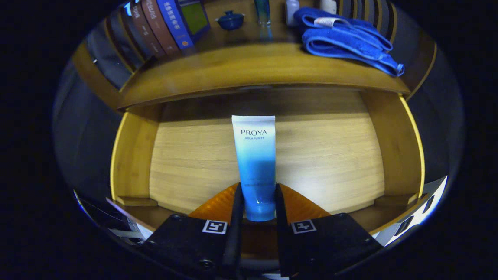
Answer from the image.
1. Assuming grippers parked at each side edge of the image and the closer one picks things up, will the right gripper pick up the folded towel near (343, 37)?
yes
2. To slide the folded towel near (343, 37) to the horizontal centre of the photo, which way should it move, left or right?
left
